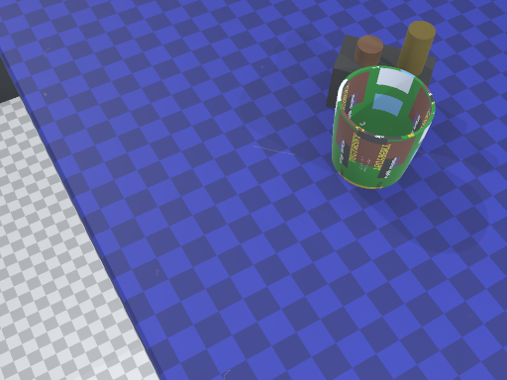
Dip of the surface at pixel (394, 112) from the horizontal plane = 85°
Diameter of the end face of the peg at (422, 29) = 1.7 centimeters
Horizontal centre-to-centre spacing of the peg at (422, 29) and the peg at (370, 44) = 2.9 centimeters
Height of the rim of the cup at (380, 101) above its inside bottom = 5.0 centimeters
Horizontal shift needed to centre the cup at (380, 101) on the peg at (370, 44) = 5.5 centimeters
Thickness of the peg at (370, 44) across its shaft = 1.7 centimeters
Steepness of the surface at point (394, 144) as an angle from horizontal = 89°
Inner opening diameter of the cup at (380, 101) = 5.5 centimeters
